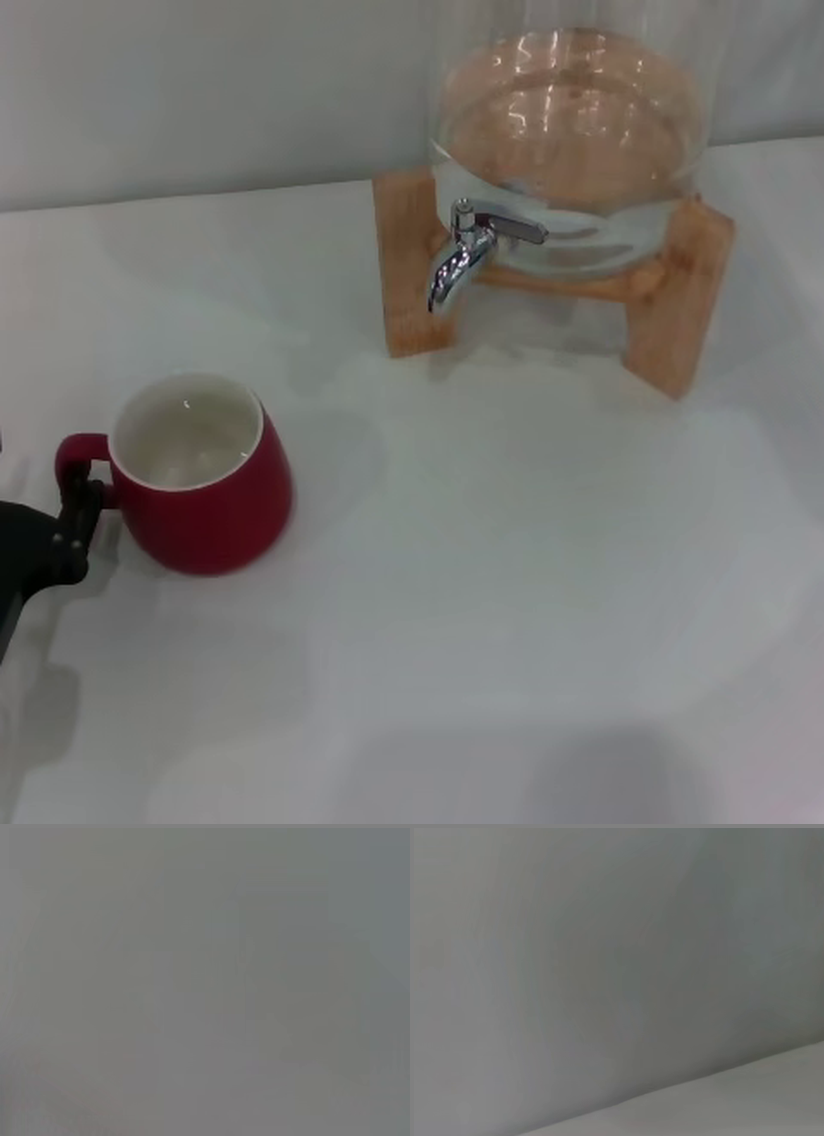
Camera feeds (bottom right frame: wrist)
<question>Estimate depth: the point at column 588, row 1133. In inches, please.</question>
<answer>Approximately 15.9 inches</answer>
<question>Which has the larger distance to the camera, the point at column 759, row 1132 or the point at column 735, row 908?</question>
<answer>The point at column 735, row 908</answer>
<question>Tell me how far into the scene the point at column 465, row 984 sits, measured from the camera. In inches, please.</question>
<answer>Approximately 15.2 inches</answer>
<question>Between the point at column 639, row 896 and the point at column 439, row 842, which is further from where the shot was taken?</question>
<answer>The point at column 639, row 896</answer>
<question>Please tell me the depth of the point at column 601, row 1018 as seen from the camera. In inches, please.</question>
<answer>Approximately 16.9 inches</answer>
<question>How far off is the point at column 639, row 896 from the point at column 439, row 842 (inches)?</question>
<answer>Approximately 6.4 inches</answer>
